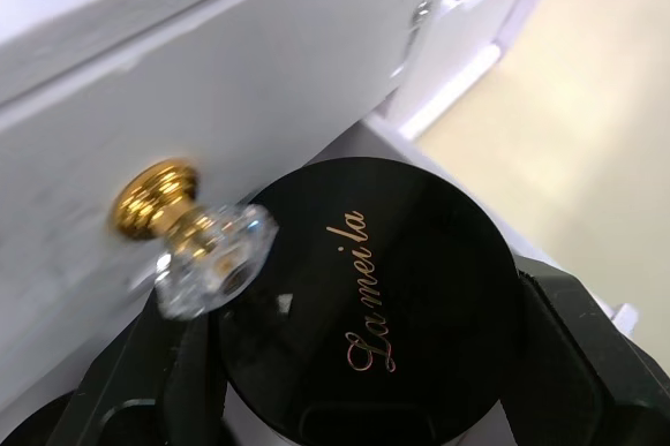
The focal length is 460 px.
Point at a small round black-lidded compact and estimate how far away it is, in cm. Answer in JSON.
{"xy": [371, 339], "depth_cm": 7.2}
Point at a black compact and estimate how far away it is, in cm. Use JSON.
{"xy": [392, 318], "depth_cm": 7.4}
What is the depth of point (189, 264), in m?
0.065
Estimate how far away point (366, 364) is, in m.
0.071
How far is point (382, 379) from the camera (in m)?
0.070
